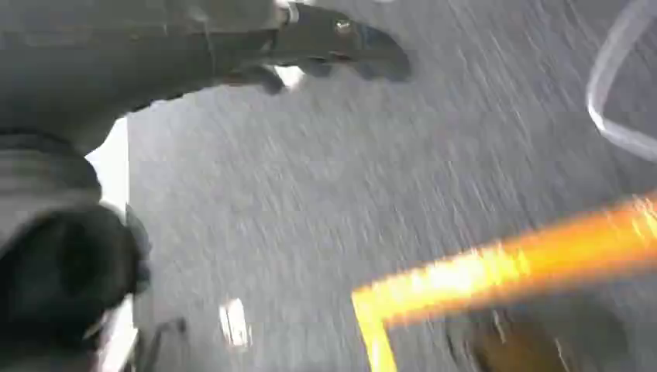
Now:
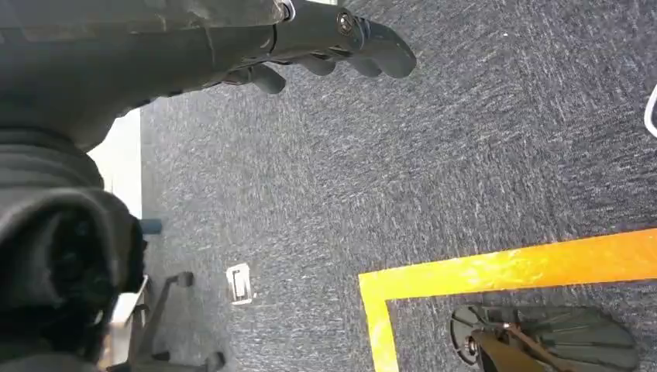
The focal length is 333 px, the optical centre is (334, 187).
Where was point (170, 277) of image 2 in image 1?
[161, 324]
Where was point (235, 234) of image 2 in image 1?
[225, 271]
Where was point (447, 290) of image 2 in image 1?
[438, 296]
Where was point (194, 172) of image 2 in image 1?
[181, 214]
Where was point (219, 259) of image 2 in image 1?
[211, 299]
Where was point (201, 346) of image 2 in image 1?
out of view
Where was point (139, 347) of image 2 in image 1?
out of view
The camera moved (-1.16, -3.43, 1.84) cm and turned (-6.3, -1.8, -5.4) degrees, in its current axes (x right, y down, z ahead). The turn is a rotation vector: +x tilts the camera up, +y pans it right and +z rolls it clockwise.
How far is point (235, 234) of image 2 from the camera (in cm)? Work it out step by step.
Same point in image 1: (225, 271)
Lens distortion: small
Without the rotation = (225, 271) rotated by (6.3, 1.8, 5.4) degrees = (233, 223)
Disparity in y = 223 - 234 = -11 px
Pixels from centre = 223 - 187 = 36 px
Depth = (focal length * move down - pixels from centre * move ahead) / disparity = (333 * (-3.43) - 36 * 1.84) / (-11) = (-1142.19 - 66.24) / (-11) = -1208.43 / (-11) = 109.9 cm
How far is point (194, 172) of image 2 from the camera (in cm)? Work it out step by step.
Same point in image 1: (181, 214)
Lens distortion: small
Without the rotation = (181, 214) rotated by (6.3, 1.8, 5.4) degrees = (193, 163)
Disparity in y = 163 - 172 = -9 px, too small to triangulate
Depth by eye ≈ 134.3 cm
